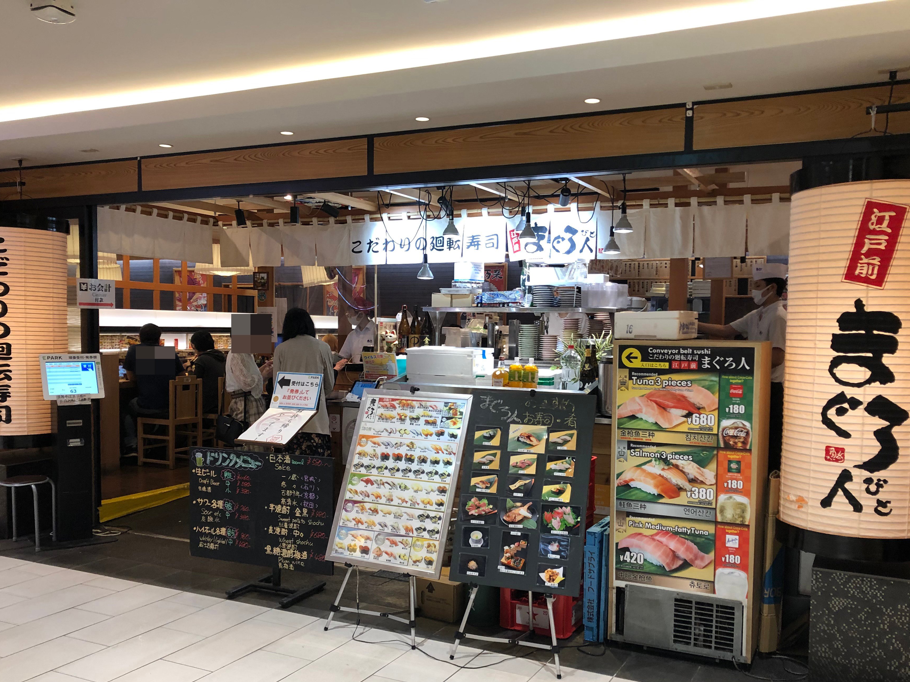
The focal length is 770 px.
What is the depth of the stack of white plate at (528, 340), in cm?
714.8
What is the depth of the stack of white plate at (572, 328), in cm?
771.9
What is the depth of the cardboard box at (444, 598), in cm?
467.2
